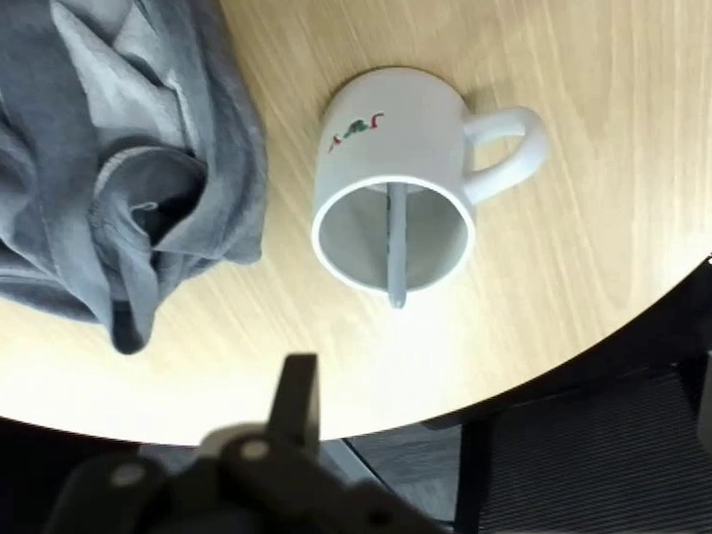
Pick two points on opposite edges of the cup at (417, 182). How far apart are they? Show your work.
Physical size ≈ 12.7 cm
Opposite edges: (379, 291), (452, 88)
Size in pixels = √((452 - 379)² + (291 - 88)²) = 216 px
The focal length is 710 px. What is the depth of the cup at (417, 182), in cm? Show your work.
Distance = focal length × physical size / size in pixels = 710 × 12.7 / 216 = 41.7 cm
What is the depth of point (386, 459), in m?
2.069
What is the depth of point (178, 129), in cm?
43.4
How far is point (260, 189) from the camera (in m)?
0.455
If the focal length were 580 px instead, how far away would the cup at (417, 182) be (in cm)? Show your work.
Distance = focal length × physical size / size in pixels = 580 × 12.7 / 216 = 34.1 cm
